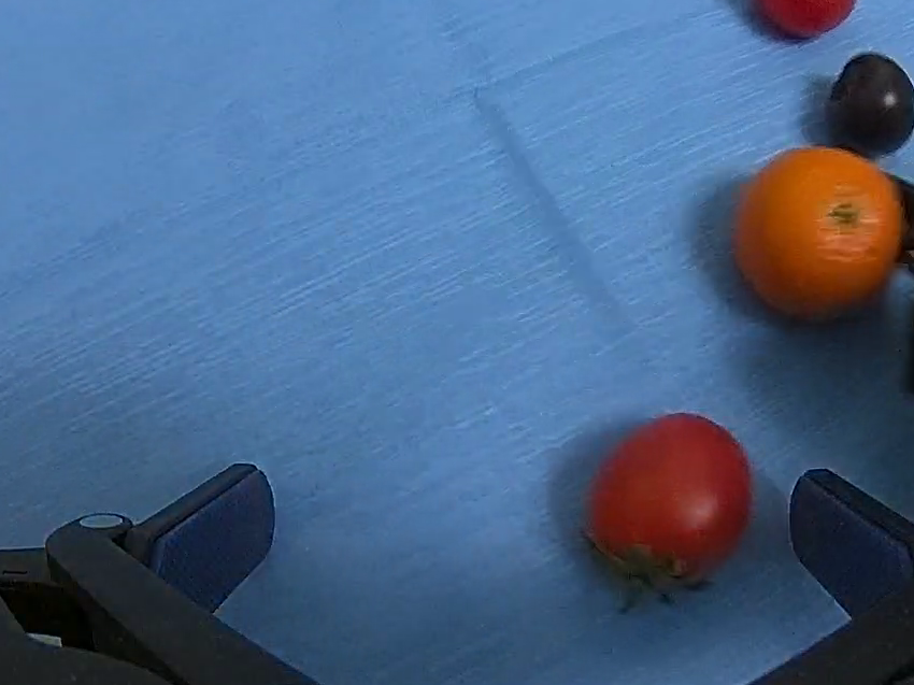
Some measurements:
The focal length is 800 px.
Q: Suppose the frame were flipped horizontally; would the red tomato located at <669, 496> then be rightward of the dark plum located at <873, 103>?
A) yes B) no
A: A) yes
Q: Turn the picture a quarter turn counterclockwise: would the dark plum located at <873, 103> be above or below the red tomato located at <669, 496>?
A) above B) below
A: A) above
